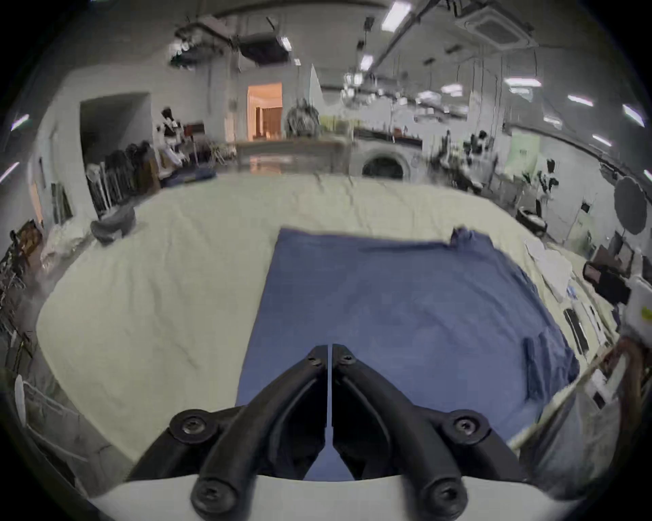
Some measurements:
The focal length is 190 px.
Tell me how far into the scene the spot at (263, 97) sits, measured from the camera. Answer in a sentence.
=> The depth is 4447 mm.
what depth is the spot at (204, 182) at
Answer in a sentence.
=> Its depth is about 748 mm.
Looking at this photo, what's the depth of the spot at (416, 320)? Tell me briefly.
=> About 280 mm from the camera.
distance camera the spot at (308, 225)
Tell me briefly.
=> Maybe 468 mm.
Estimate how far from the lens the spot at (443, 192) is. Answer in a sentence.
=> It's about 875 mm away.
